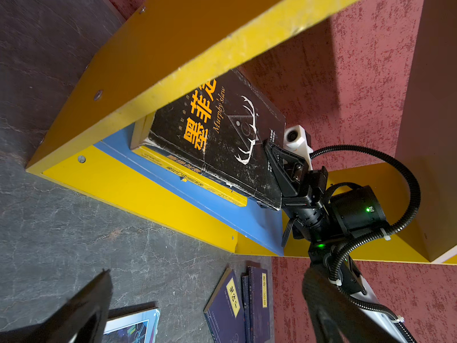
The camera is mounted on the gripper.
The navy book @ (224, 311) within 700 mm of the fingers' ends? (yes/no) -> Yes.
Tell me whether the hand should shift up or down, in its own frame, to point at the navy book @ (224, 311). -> Down.
